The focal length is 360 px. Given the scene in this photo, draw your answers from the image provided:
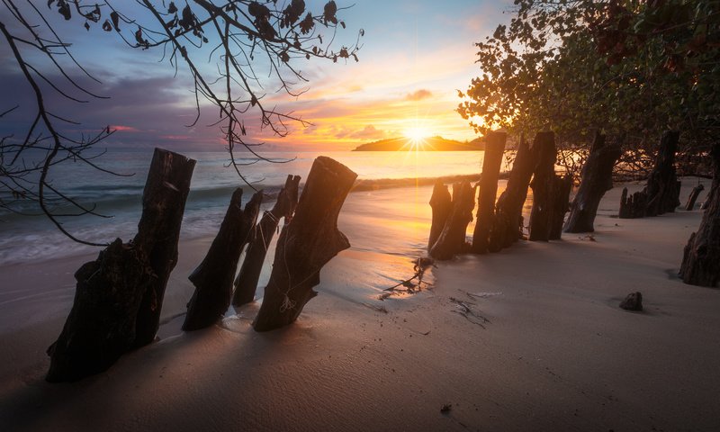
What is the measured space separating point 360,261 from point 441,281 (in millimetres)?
2020

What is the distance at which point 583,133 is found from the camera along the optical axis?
8391 millimetres

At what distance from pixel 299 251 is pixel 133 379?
1.69 m

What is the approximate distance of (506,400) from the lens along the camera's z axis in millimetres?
2654

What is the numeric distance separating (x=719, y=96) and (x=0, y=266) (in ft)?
46.0

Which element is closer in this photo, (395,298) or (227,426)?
(227,426)

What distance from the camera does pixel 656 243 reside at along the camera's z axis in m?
7.55

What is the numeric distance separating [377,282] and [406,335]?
7.18 feet

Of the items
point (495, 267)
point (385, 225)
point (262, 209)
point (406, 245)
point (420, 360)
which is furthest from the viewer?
point (262, 209)

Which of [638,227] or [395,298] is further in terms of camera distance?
[638,227]

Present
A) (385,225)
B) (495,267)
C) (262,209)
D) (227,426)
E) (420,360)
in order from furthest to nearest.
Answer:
(262,209), (385,225), (495,267), (420,360), (227,426)

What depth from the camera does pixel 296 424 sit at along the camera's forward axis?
8.13 feet

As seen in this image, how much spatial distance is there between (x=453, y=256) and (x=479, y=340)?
11.2 ft

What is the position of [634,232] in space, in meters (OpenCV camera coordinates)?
(6.69, 0.40, 8.80)

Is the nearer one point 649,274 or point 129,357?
point 129,357

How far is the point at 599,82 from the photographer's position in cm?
627

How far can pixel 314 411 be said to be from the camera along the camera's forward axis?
2584mm

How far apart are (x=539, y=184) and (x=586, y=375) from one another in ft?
18.8

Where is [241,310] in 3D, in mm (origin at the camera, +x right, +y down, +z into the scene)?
(-1513, 1202, 4625)

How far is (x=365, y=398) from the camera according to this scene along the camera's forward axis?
8.86 feet

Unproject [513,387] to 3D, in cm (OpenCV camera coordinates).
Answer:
(118, 132, 279)

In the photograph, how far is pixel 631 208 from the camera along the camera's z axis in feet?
37.2

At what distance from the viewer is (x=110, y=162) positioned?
62.2 meters
